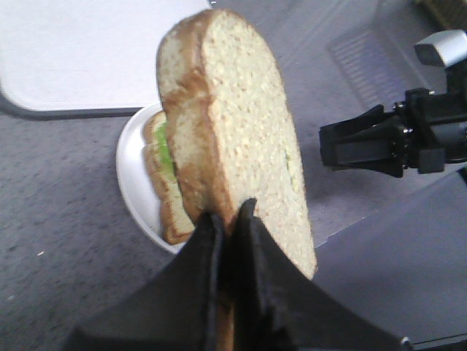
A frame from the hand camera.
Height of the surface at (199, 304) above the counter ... 0.23 m
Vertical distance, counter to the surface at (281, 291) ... 0.23 m
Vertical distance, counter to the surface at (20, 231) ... 0.00 m
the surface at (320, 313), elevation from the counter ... 0.24 m
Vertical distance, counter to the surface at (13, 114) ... 0.00 m
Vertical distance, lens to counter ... 0.29 m
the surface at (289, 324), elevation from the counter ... 0.24 m
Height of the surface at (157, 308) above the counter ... 0.22 m
